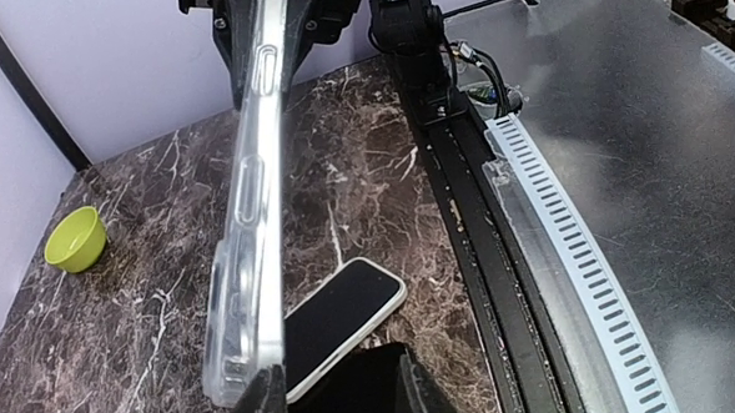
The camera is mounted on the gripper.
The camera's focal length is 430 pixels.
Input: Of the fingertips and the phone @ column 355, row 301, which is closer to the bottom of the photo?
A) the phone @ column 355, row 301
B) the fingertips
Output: B)
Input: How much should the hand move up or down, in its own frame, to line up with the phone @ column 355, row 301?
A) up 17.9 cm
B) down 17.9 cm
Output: B)
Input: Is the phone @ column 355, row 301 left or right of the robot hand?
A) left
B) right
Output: B)
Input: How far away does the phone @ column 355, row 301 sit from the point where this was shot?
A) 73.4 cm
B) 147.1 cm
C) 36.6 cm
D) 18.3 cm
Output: C)
